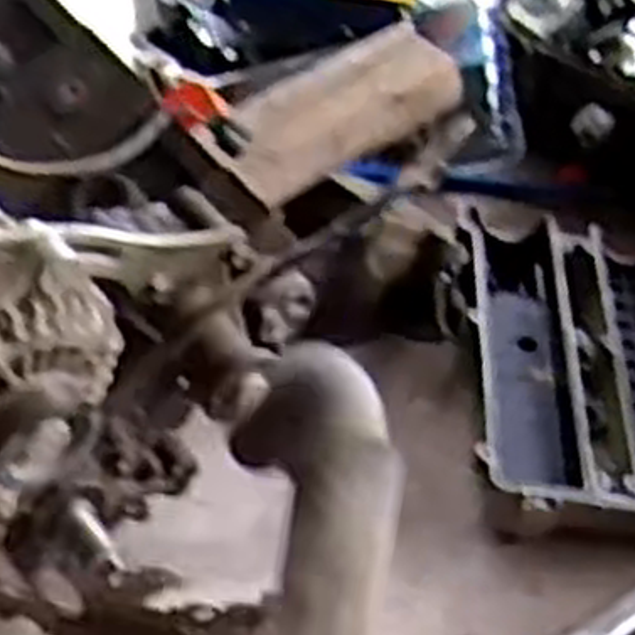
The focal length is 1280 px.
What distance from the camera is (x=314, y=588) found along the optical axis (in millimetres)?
224

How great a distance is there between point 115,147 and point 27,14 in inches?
6.05

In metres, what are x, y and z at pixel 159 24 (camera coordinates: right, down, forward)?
(-0.162, -0.302, 1.390)

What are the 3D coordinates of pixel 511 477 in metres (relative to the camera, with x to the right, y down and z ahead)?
(0.143, 0.118, 0.933)

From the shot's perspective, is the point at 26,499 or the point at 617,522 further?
the point at 617,522

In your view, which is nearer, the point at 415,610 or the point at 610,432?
the point at 415,610

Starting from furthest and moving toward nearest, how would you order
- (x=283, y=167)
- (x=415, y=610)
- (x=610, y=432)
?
(x=283, y=167)
(x=610, y=432)
(x=415, y=610)

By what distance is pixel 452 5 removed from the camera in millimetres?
1346

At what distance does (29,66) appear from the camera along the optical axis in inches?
35.10

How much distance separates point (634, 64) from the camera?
1.28m

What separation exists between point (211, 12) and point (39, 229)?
803 mm

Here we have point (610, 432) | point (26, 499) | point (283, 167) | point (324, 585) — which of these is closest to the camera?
point (324, 585)

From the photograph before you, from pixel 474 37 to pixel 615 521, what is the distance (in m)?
0.60

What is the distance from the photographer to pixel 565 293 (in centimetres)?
111.5

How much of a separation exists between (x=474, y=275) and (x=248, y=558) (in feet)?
1.07

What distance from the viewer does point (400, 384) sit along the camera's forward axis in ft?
3.63

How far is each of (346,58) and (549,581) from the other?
55.0 centimetres

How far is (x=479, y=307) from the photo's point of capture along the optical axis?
3.527ft

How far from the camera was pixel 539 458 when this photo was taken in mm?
968

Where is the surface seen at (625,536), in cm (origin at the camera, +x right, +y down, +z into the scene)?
(23.7, 16.8, 95.9)

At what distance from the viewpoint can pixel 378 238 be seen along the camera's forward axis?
1.16 m

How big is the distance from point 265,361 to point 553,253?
1.647 ft
